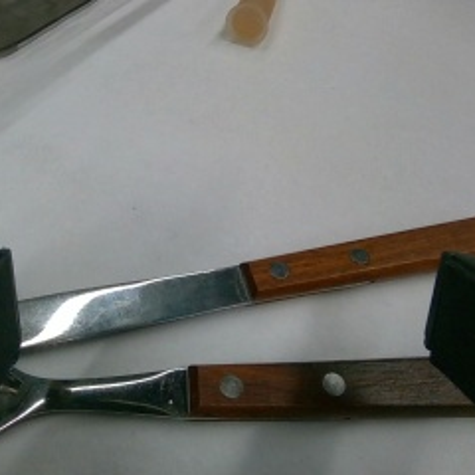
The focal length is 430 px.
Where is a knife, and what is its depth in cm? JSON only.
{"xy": [86, 313], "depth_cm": 12.5}
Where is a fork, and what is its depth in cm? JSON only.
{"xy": [369, 388], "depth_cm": 11.0}
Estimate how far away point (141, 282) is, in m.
0.132
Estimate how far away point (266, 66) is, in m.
0.207
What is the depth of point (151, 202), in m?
0.153
